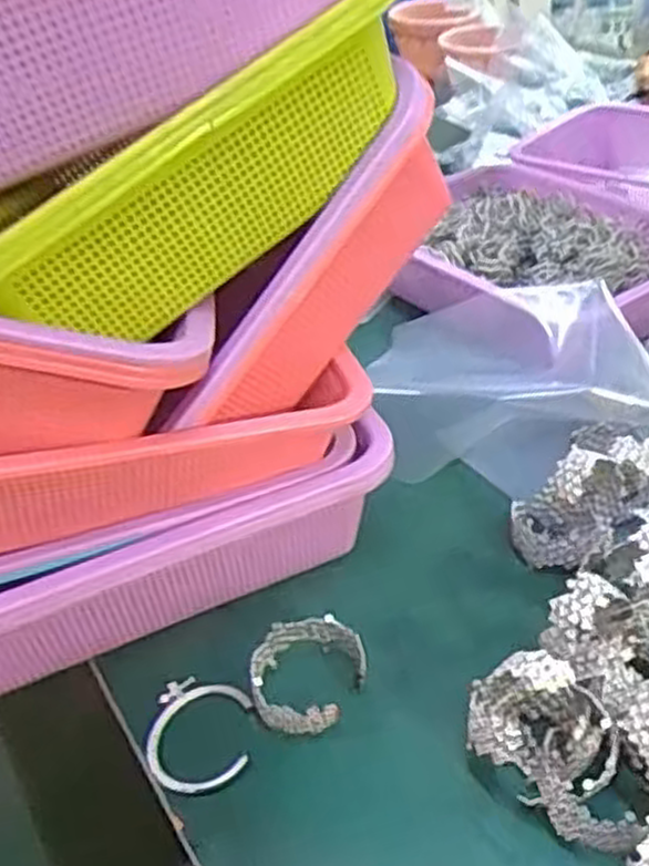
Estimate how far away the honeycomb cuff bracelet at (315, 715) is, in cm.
46.5
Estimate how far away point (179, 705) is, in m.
0.450
